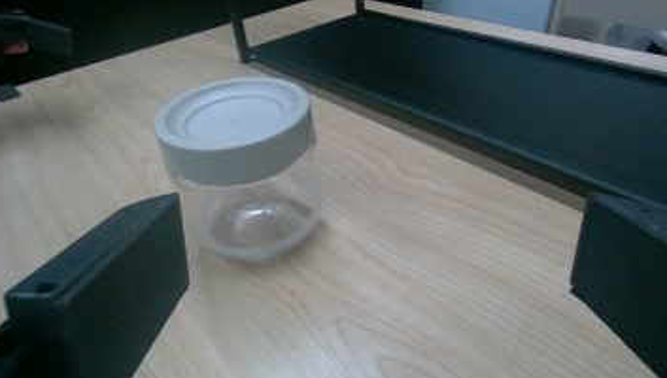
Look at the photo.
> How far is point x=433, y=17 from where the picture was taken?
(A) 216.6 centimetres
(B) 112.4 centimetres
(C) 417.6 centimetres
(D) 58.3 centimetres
(D)
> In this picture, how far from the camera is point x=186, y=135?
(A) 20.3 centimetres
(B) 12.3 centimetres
(A)
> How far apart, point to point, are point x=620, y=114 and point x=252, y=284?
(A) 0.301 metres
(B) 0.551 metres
(A)
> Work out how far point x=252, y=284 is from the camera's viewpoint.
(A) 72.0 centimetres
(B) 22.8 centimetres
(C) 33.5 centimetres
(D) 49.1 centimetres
(B)
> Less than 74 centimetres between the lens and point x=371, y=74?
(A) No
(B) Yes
(B)
